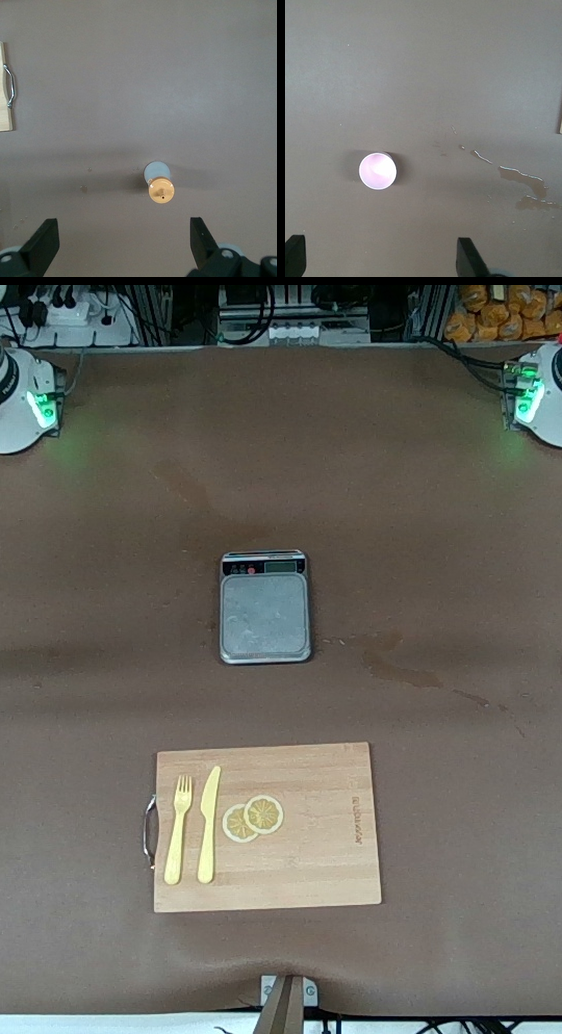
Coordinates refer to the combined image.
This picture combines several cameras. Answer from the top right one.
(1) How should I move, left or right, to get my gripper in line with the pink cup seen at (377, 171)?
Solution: Looks like left.
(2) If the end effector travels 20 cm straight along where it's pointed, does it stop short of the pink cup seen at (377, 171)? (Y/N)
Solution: Y
